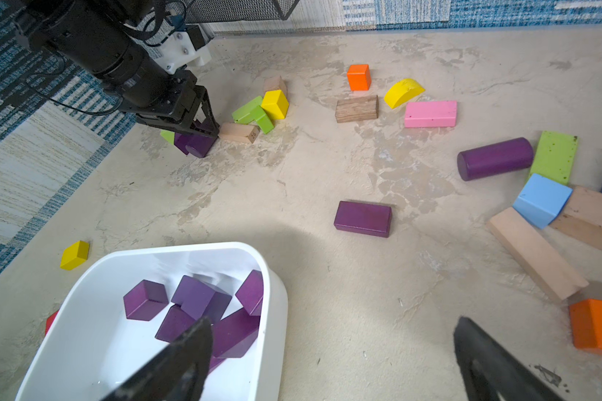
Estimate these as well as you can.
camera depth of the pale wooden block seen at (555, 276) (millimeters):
195
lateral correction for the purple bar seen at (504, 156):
right
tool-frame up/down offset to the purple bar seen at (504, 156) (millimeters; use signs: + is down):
-13
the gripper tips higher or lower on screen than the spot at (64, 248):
lower
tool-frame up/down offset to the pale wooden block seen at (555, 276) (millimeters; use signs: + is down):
52
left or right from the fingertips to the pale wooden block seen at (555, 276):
right
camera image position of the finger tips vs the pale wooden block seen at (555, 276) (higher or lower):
lower
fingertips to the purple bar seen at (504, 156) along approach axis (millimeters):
170
